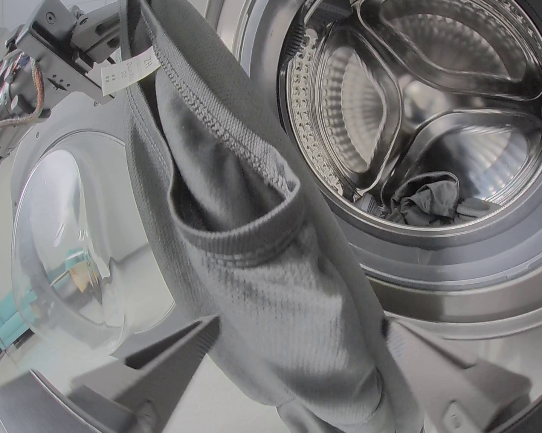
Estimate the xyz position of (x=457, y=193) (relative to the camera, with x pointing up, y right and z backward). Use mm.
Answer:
(34, 262, -203)

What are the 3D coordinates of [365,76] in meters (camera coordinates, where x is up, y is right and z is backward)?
(0.292, 0.186, -0.321)

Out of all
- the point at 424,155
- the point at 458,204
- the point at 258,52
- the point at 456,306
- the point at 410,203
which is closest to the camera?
the point at 456,306

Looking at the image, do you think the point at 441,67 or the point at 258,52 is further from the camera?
the point at 441,67

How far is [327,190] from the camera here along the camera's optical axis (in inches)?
10.50

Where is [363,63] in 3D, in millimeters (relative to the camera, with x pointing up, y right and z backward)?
(318, 179, -308)

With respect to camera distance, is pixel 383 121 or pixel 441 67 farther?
pixel 383 121

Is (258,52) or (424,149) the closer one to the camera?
(258,52)

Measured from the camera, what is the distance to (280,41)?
169 millimetres

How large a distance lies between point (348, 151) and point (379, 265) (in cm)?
34.1

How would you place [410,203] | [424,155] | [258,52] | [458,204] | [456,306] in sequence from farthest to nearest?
[424,155]
[410,203]
[458,204]
[258,52]
[456,306]

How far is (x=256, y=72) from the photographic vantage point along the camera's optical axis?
0.586 ft

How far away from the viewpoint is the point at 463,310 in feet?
0.375

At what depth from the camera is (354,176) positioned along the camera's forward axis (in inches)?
17.65

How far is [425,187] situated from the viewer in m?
0.246

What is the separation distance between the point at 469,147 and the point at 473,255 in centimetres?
29.2

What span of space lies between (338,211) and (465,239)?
0.156 metres

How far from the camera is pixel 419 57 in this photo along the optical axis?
0.733 ft

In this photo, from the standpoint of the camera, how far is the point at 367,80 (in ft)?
1.055

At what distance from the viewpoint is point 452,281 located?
119 millimetres

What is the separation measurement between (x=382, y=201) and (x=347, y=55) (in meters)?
0.344

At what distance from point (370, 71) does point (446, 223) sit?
322 mm

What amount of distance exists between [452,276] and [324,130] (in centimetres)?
41.4
